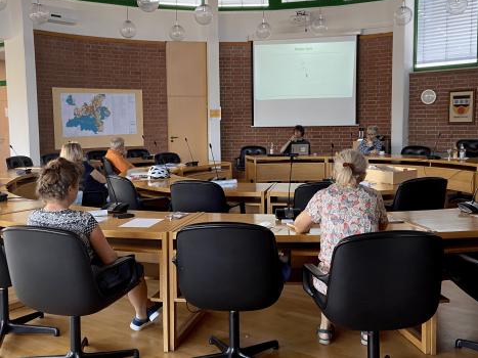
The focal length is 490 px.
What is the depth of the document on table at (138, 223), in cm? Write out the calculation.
Edge pixels: (120, 226), (163, 219)
Physical span ≈ 27.9 cm
Span in the image = √((163 − 120)² + (226 − 219)²) = 44 px
Distance from the camera = focal length × physical span / span in the image = 490 × 27.9 / 44 = 310.7 cm
